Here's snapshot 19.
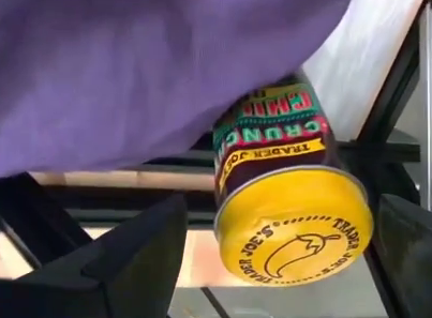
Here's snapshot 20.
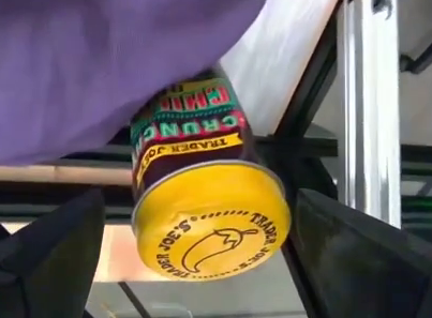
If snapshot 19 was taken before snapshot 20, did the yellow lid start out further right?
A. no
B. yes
B. yes

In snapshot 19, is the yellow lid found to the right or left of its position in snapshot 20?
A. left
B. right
B. right

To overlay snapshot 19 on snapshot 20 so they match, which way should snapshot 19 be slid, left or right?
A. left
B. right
A. left

